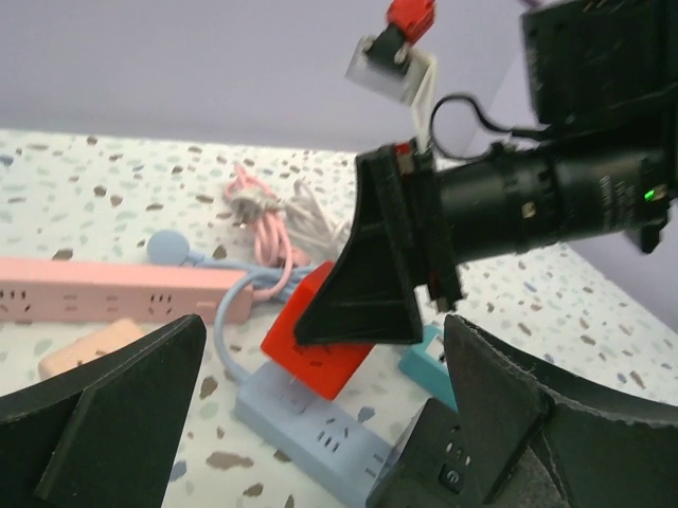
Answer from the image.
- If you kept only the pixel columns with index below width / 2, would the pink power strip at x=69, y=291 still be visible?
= yes
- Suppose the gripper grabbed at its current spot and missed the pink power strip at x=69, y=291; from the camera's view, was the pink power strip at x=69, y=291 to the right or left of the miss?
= left
